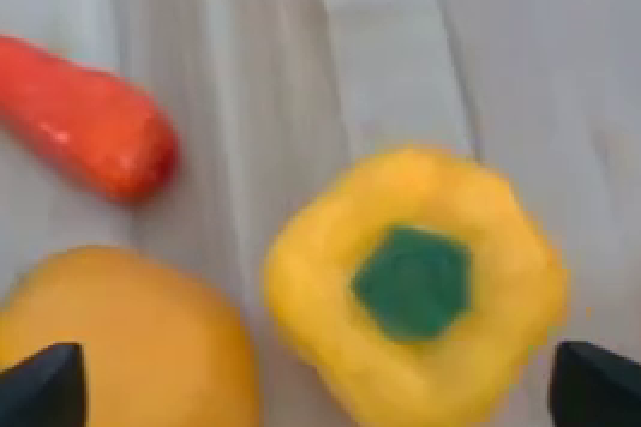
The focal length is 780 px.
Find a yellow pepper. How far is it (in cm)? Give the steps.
Location: (414, 274)
Opposite edges: (335, 184), (505, 392)
Size in the image = √((505 − 335)² + (392 − 184)²) = 269 px
Actual size ≈ 6.6 cm
Depth = focal length × actual size / size in the image = 780 × 6.6 / 269 = 19.1 cm
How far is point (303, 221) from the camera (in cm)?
20.3
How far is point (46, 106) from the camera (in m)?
0.26
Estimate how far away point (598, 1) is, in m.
0.29
